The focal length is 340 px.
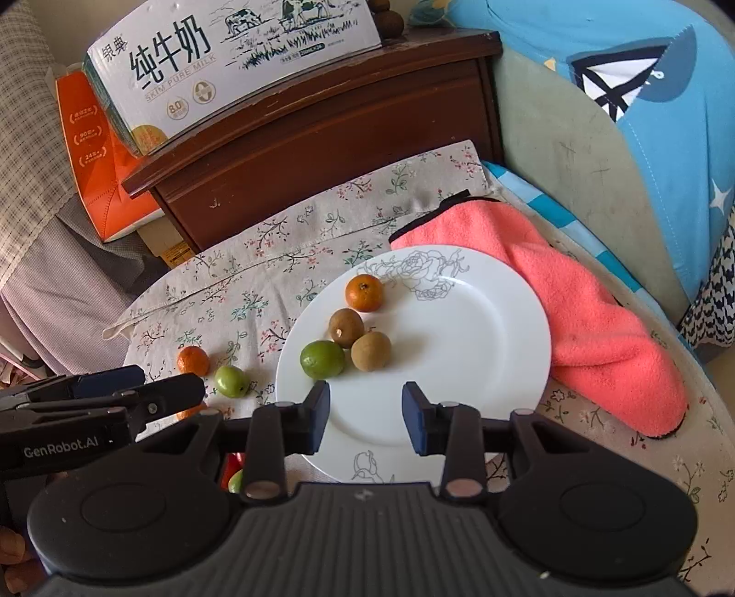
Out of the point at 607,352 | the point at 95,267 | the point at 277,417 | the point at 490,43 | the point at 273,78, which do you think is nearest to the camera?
the point at 277,417

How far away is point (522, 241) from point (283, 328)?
0.23 meters

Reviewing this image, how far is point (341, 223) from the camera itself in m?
0.39

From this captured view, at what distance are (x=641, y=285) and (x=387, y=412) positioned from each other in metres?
0.24

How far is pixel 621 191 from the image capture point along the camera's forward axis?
0.21 m

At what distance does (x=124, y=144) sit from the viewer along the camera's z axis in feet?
1.19

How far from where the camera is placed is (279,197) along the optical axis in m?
0.41

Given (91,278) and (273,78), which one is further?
(91,278)

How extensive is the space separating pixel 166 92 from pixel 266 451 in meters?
0.45

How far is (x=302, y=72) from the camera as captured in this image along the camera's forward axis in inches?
12.88

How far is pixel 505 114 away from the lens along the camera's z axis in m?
0.36

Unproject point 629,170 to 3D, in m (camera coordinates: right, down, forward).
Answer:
(0.210, -0.109, 0.191)

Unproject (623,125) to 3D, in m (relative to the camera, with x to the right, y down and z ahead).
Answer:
(0.195, -0.137, 0.171)

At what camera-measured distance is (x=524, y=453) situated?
0.07 m

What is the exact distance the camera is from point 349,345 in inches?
10.11

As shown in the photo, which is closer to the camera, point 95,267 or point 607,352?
point 607,352

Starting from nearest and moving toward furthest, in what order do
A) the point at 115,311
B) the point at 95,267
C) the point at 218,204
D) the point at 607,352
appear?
the point at 607,352, the point at 218,204, the point at 95,267, the point at 115,311

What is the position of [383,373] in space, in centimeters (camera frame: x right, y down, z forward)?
(1.5, 4.6, 24.4)

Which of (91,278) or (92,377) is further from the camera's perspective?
(91,278)

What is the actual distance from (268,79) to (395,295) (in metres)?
0.31

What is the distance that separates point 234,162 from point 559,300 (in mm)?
369

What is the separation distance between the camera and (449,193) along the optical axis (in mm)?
384

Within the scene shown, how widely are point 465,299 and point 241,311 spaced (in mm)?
230
